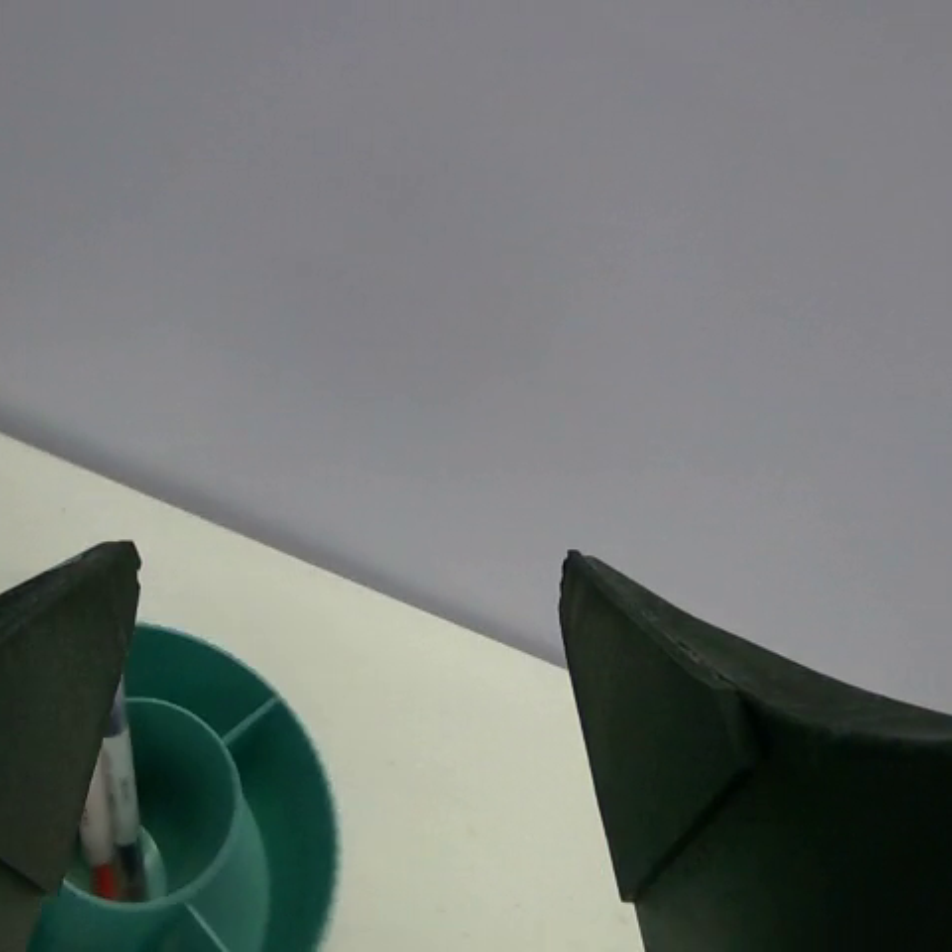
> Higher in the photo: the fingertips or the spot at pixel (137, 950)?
the fingertips
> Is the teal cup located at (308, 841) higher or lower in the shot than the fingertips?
lower
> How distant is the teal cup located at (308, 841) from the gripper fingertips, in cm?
17.0
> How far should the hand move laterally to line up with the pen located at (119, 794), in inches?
2.8 left
